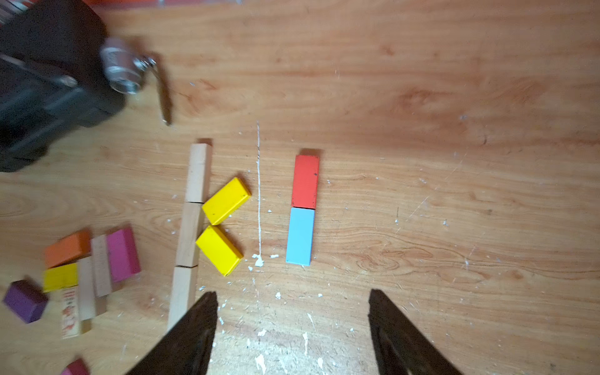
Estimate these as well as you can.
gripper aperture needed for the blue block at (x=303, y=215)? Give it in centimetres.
2.8 centimetres

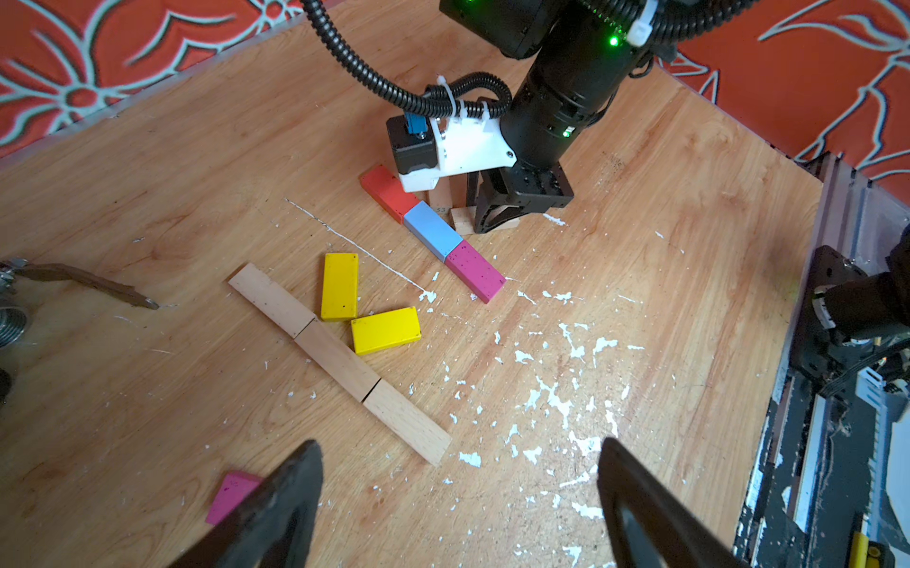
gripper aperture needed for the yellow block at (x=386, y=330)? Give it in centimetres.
2.9 centimetres

